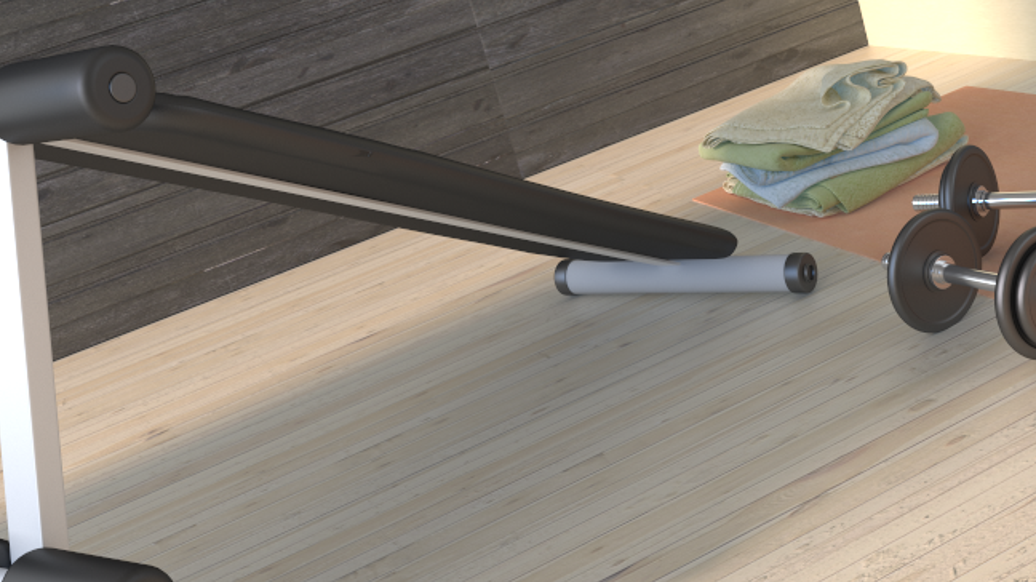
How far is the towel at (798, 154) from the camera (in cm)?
277.0
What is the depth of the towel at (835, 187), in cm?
275.6
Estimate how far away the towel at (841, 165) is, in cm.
275.8
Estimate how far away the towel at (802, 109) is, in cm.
274.5
